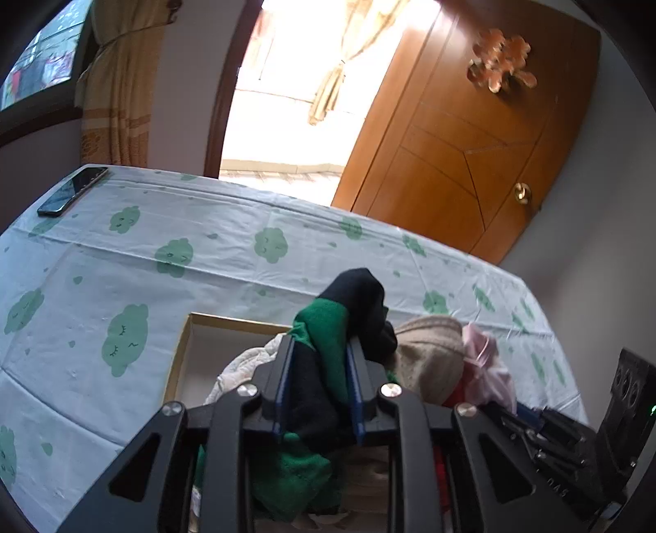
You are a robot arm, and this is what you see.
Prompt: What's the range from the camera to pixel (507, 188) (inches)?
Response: 23.1

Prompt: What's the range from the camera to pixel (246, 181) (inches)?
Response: 82.9

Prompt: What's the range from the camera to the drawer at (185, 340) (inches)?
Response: 5.9

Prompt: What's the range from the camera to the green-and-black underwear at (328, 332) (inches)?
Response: 3.9

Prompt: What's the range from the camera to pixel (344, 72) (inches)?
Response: 69.1

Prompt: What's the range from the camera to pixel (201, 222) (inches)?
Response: 10.5

